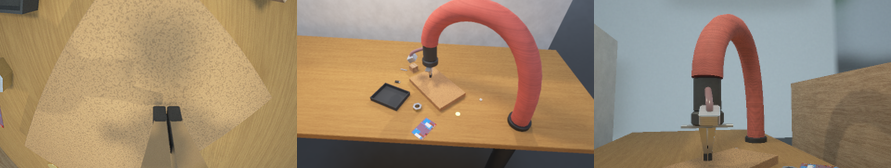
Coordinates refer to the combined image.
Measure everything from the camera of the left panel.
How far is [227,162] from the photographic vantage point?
0.20m

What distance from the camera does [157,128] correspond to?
0.09 meters

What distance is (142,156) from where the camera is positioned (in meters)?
0.15

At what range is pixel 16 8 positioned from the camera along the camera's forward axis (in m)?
0.10

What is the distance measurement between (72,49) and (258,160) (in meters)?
0.27

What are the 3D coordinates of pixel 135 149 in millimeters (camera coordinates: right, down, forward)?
(-13, 62, 150)

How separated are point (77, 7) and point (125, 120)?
0.314ft

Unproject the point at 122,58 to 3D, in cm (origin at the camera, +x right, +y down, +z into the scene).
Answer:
(-1.7, -1.6, 10.6)

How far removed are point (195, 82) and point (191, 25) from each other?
0.04 meters

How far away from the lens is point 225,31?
0.09 m

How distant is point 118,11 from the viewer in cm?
9.1

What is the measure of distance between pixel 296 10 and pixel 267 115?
11.6 cm

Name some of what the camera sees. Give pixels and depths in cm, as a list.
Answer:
- coin (52,166): 21.9 cm
- box (137,73): 11.1 cm
- nut (1,73): 12.2 cm

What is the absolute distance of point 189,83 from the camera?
0.11 m

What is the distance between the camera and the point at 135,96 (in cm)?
12.0
